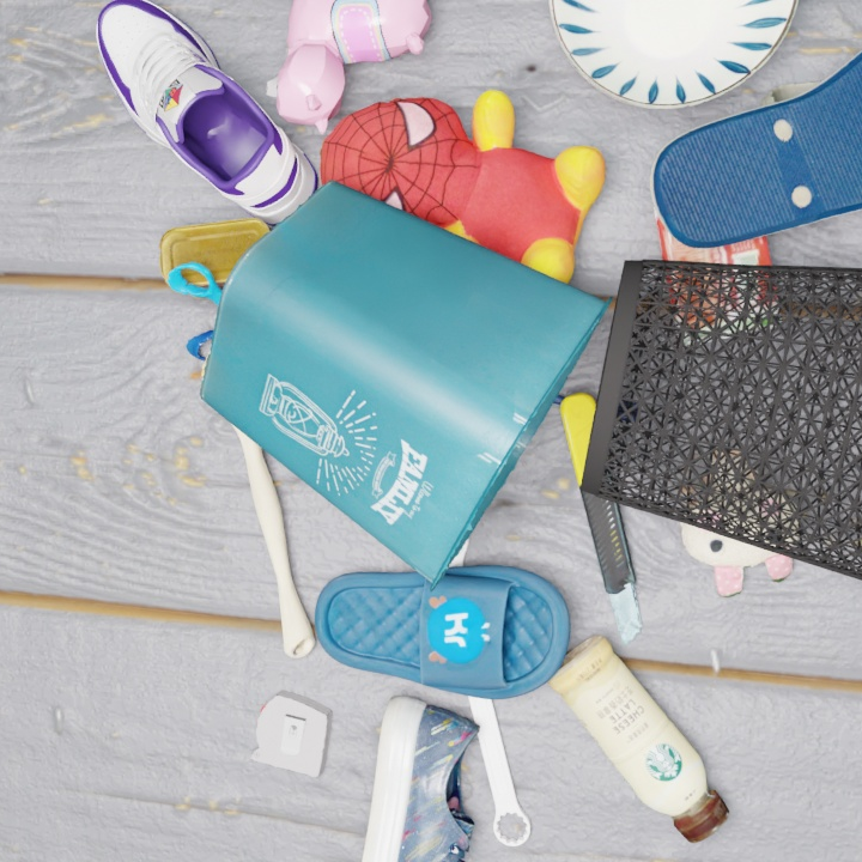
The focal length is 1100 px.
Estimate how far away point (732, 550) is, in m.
0.804
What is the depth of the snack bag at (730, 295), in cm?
83.7
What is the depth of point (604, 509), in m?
0.846
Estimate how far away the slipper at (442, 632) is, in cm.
85.6
